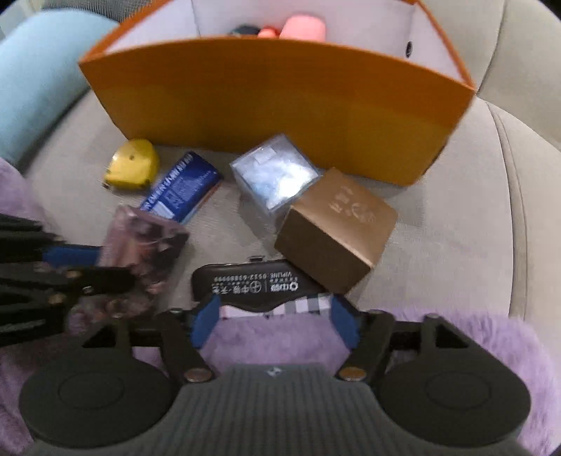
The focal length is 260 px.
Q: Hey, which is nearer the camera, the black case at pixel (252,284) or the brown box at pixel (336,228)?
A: The brown box
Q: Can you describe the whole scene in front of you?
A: An open brown box with a pale inside stands at the top, holding a few pinkish-red items. In front of it on a light surface are small yellow, blue, clear-looking, brown and black objects. Fluffy purple fabric lies along the bottom, and your black gripper parts show at the left and bottom edges.
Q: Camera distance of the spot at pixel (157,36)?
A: Around 7.6 inches
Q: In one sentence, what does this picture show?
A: It shows several small block-like objects on a pale surface between an open brown box and a fluffy purple fabric, with parts of your black gripper in view.
